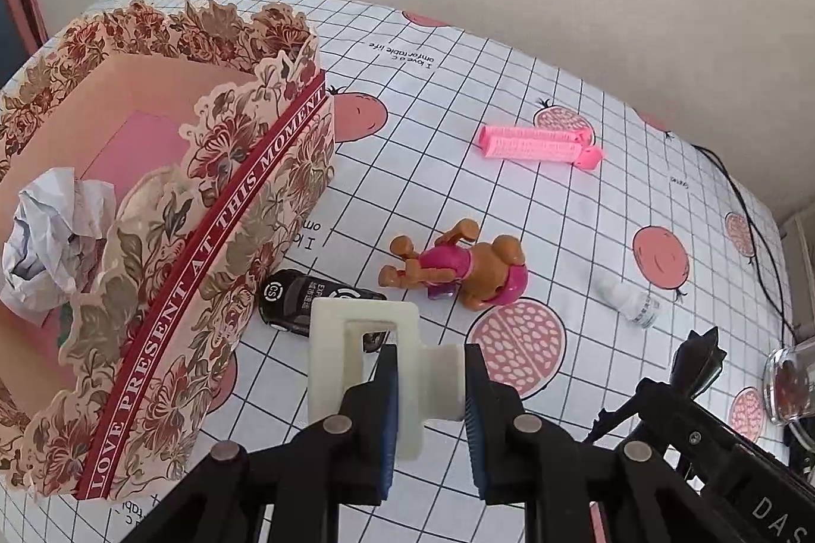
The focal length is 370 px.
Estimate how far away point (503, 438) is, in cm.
7.6
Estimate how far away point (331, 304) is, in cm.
11.3
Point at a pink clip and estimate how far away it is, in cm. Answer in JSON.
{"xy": [538, 144], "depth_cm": 26.3}
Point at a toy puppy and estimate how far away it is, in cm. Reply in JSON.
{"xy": [488, 273], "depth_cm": 19.3}
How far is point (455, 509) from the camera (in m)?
0.168
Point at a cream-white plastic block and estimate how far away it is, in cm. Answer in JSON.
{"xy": [429, 369], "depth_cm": 11.8}
